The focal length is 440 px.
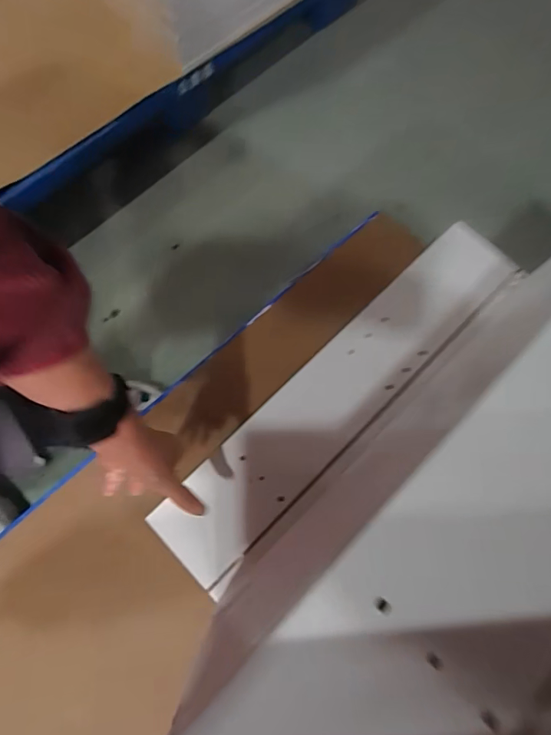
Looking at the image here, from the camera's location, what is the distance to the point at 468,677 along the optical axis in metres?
0.201

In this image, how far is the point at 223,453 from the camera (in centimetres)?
51.8

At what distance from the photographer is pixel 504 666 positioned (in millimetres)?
201

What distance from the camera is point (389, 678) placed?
0.658 feet

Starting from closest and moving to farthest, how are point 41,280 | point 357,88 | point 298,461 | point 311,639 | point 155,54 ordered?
1. point 311,639
2. point 41,280
3. point 298,461
4. point 155,54
5. point 357,88

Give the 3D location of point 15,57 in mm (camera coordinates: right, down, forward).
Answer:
(-571, -681, 962)

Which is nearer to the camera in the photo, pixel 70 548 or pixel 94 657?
pixel 94 657

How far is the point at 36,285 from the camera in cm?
24.8

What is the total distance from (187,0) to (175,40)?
63mm

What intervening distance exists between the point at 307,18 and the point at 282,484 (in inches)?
39.94

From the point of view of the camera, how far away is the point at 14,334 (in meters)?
0.261

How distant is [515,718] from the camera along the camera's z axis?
19.4cm

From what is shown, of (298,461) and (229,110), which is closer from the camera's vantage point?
(298,461)

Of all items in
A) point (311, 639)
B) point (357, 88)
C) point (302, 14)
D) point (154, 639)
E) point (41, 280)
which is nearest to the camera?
point (311, 639)

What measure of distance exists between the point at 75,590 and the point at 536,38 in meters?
1.428

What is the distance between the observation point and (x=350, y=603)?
210mm

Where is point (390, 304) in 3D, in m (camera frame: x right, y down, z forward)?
(0.149, -0.081, 0.570)

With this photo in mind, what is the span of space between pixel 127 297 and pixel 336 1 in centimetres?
80.8

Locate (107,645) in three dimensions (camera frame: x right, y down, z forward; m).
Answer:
(-0.214, 0.356, 0.560)

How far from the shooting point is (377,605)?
0.689 ft

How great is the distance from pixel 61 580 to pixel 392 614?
0.543 meters

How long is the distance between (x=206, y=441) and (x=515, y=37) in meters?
1.158
